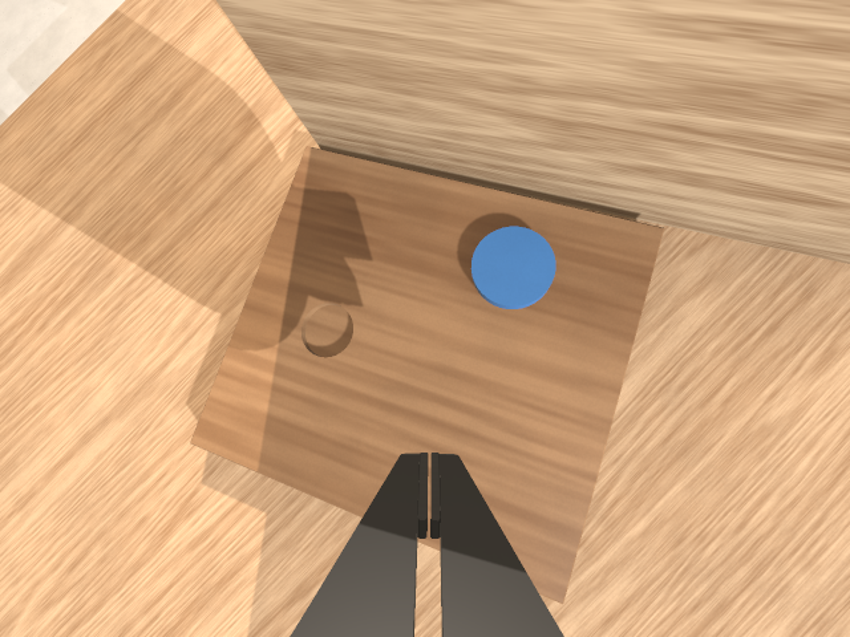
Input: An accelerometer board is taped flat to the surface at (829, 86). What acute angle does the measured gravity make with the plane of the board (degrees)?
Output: 0°
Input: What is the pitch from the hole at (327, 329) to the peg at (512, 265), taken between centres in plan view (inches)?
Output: 3.1 inches
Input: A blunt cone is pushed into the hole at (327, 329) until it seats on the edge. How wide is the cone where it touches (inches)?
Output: 0.9 inches
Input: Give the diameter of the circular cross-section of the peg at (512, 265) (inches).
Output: 1.2 inches
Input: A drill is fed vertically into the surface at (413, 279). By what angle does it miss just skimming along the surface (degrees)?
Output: 90°
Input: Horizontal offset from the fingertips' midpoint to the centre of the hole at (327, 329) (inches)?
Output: 2.6 inches
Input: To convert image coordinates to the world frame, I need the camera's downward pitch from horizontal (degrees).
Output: 77°
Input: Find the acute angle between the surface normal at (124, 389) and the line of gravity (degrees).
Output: 0°
